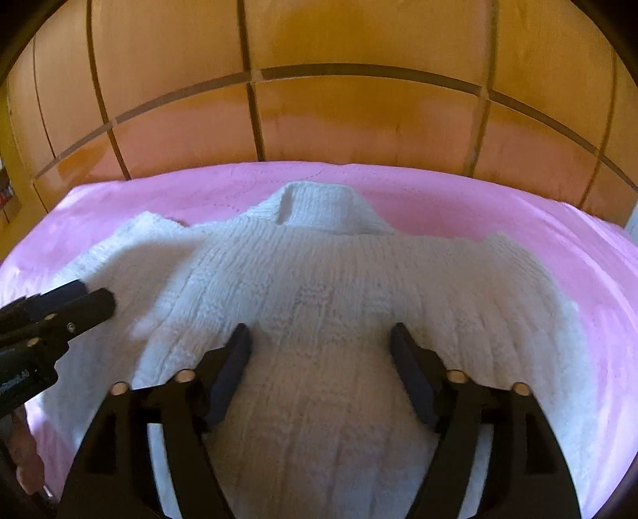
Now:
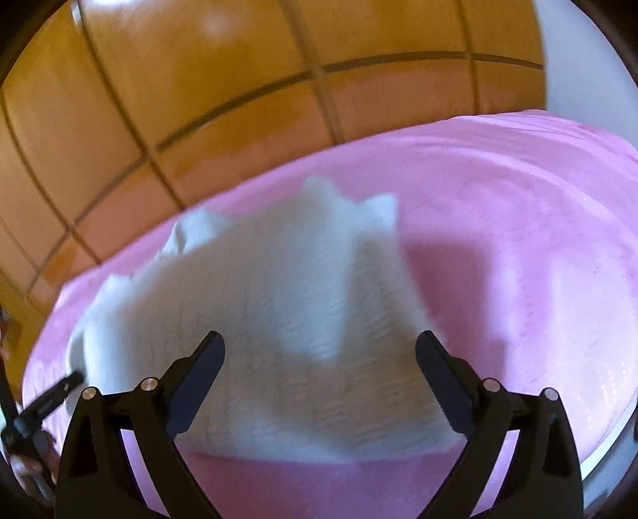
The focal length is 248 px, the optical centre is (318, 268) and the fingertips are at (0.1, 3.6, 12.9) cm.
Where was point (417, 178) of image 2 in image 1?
[560, 273]
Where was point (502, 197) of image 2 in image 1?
[611, 329]
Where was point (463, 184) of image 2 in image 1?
[594, 303]
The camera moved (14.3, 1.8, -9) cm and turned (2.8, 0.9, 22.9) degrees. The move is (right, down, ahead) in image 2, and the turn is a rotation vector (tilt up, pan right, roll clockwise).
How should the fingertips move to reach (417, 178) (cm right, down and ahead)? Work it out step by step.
In image 1: (560, 273)
Lens distortion: too large to triangulate
Depth by eye ≈ 29.1 cm
Right of the camera ≈ 13.0 cm
Down from the camera ≈ -11.8 cm
From the fingertips = (right, down, depth) - fingertips = (13.0, -11.8, 29.1) - (0.1, 3.6, 12.9) = (12.9, -15.4, 16.2) cm
Is that point where the fingertips would close? no
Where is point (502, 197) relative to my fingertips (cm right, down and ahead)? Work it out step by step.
In image 1: (611, 329)
Lens distortion: too large to triangulate
Depth by eye ≈ 20.7 cm
Right of the camera ≈ 20.1 cm
Down from the camera ≈ -7.8 cm
From the fingertips = (right, down, depth) - fingertips = (20.1, -7.8, 20.7) - (0.1, 3.6, 12.9) = (20.0, -11.4, 7.8) cm
Is that point where the fingertips would close? no
